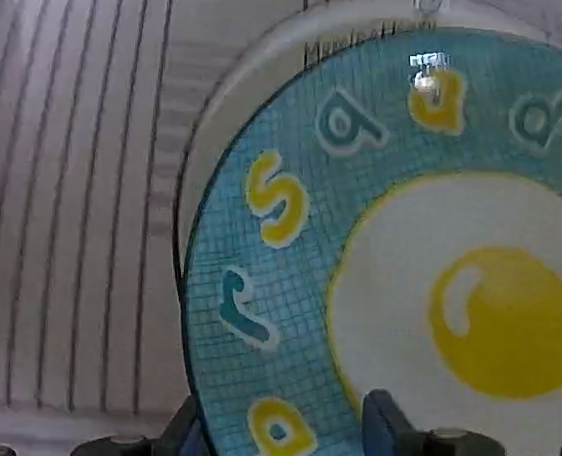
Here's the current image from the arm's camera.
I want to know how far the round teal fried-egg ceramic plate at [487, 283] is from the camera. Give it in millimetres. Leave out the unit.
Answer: 184
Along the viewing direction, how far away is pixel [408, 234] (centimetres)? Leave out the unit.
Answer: 18.4
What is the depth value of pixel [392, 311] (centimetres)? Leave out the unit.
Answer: 17.4
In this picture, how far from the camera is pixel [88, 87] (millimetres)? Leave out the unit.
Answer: 222
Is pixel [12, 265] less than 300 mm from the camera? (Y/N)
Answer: Y
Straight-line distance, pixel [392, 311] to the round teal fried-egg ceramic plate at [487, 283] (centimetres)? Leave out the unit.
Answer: 3.4
